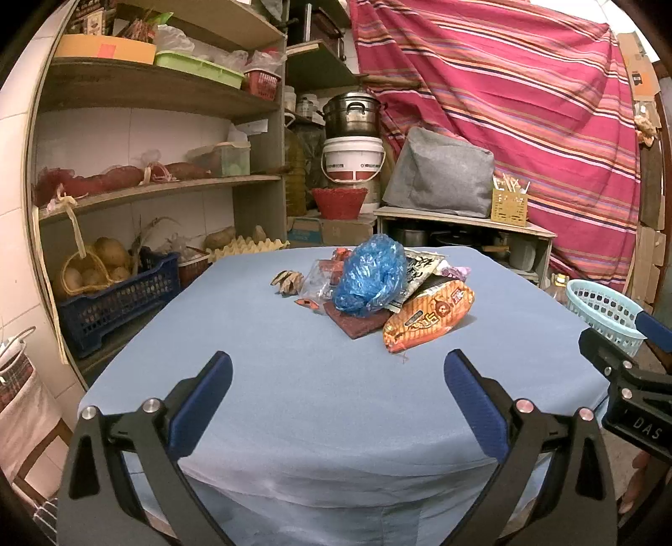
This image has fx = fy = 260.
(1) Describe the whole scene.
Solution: A cloth-covered table stands in a cluttered storage room, with a small pile of bags and packets on it. Shelves of baskets and containers line the left side, and a striped fabric hangs at the back. Dark gripper parts show in the foreground.
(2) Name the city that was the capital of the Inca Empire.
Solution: Cusco
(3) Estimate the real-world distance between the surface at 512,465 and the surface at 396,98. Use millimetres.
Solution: I get 1496 mm.
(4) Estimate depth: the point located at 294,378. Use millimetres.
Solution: Its depth is about 249 mm.
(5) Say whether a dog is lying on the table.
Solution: No, there is no dog on the table.
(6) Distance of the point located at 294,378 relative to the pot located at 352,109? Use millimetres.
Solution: About 1156 mm apart.
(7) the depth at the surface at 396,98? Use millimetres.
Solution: About 1121 mm.
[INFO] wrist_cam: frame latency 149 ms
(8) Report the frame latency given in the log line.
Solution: 149 ms
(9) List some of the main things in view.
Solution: table, shelves, plastic bags, baskets, bucket, striped fabric
